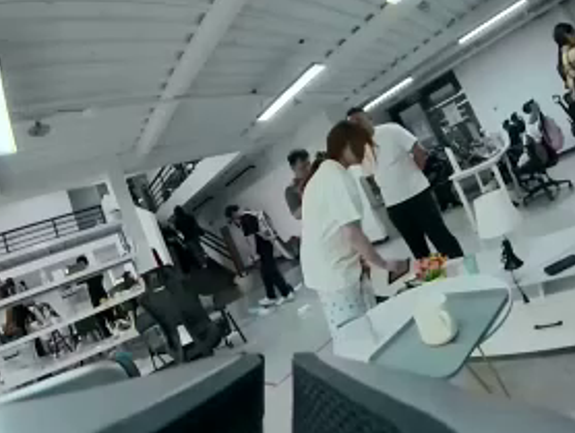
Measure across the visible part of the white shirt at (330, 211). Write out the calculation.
Physical span ≈ 66.3 cm
Endpoints: (330, 160), (330, 291)
Span in the image = 291 - 160 = 131 px
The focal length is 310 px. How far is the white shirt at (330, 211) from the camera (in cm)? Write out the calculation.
Distance = focal length × physical span / span in the image = 310 × 66.3 / 131 = 156.9 cm
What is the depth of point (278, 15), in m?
2.82
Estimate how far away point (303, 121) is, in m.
5.25
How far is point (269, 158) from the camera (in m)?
5.24
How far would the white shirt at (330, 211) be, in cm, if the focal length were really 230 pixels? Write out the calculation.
Distance = focal length × physical span / span in the image = 230 × 66.3 / 131 = 116.4 cm
